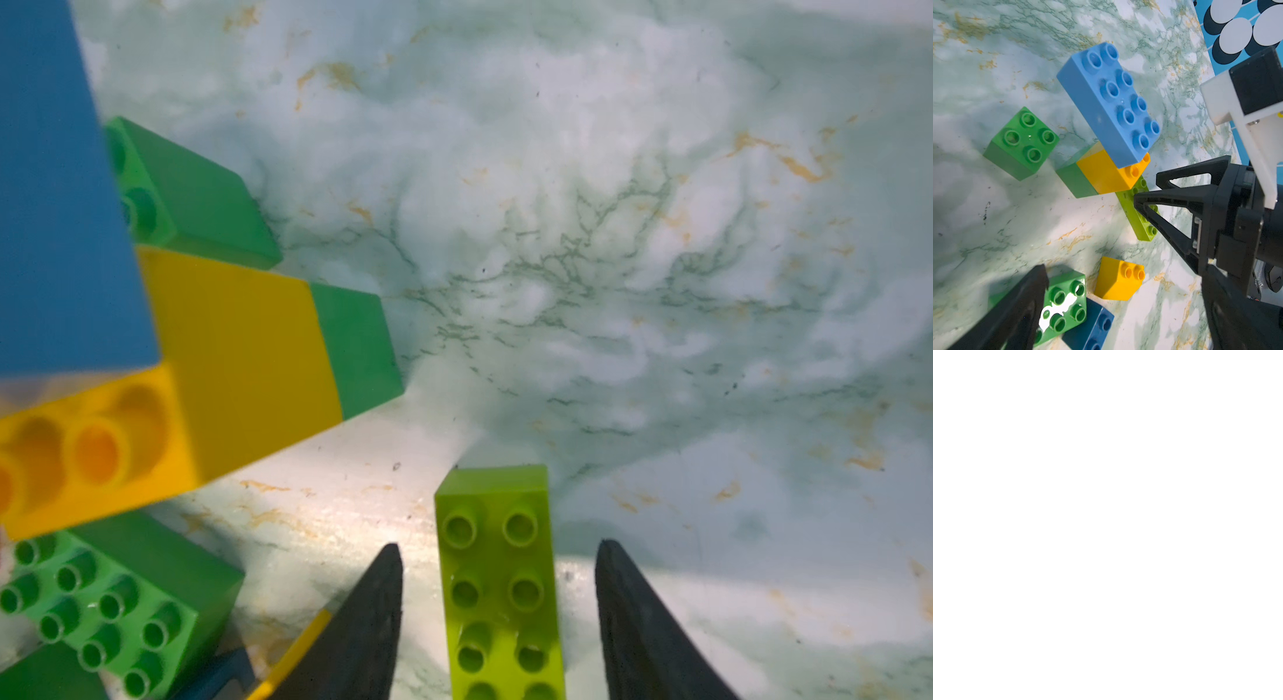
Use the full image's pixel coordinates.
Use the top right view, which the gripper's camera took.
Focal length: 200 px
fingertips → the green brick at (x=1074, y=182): 92 mm
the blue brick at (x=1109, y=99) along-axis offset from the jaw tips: 44 mm
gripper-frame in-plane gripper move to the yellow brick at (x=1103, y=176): left: 12 mm, up: 17 mm
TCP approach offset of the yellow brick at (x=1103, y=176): 60 mm
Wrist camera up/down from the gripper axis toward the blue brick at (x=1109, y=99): up
